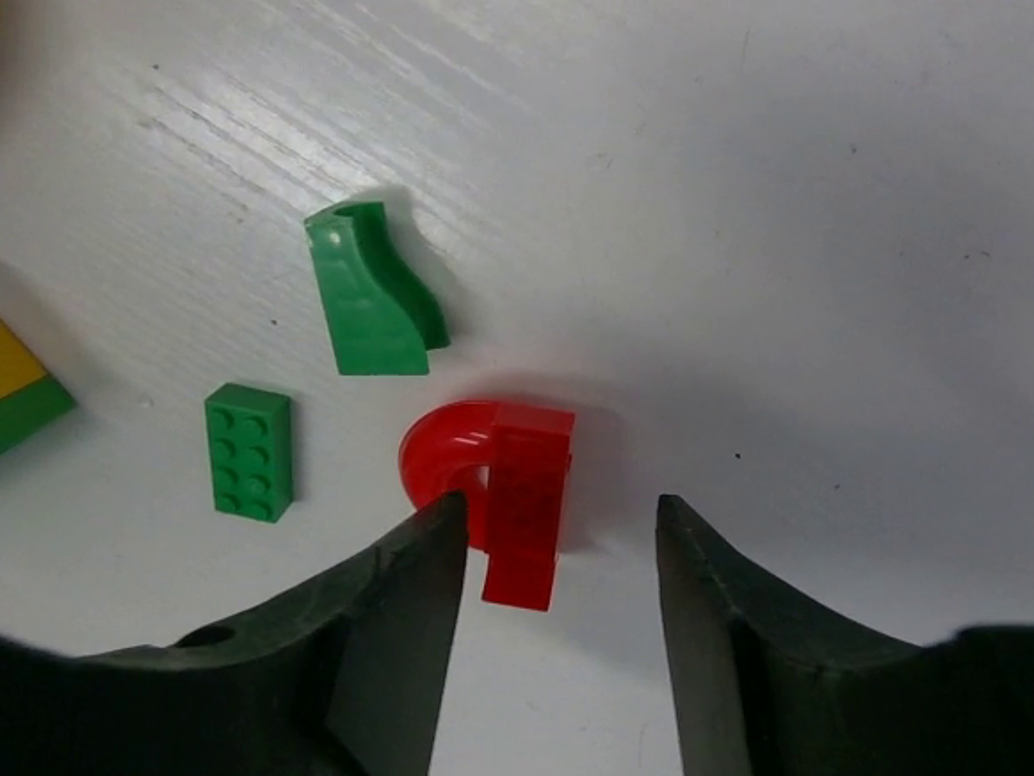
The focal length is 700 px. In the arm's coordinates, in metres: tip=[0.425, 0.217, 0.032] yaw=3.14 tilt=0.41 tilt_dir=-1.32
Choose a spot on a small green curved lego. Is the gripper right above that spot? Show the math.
Small green curved lego: at (381, 312)
Going straight down, the gripper lands at: (559, 510)
Gap right in the image ≈ -0.034 m
Gap up in the image ≈ 0.042 m
Image right, in the arm's axes = (cos(yaw), sin(yaw)) = (cos(3.14), sin(3.14)) = (-1.000, 0.002)
Image up, in the arm's axes = (-sin(yaw), cos(yaw)) = (-0.002, -1.000)
Move = gap right · image right + gap up · image up = -0.034 · (-1.000, 0.002) + 0.042 · (-0.002, -1.000) = (0.034, -0.042) m
Goal = tip + move = (0.425, 0.217) + (0.034, -0.042) = (0.459, 0.175) m
Distance to move = √(0.034² + (-0.042)²) = 0.054 m
Lined up (within 0.02 m)? 0.054 ≥ 0.02, so no
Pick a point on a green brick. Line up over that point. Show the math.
Green brick: at (246, 419)
Going straight down, the gripper lands at: (559, 510)
Gap right in the image ≈ -0.073 m
Gap up in the image ≈ 0.014 m
Image right, in the arm's axes = (cos(yaw), sin(yaw)) = (cos(3.14), sin(3.14)) = (-1.000, 0.002)
Image up, in the arm's axes = (-sin(yaw), cos(yaw)) = (-0.002, -1.000)
Move = gap right · image right + gap up · image up = -0.073 · (-1.000, 0.002) + 0.014 · (-0.002, -1.000) = (0.073, -0.014) m
Goal = tip + move = (0.425, 0.217) + (0.073, -0.014) = (0.498, 0.203) m
Distance to move = √(0.073² + (-0.014)²) = 0.074 m
Lined up before the move (within 0.02 m)? 0.074 ≥ 0.02, so no
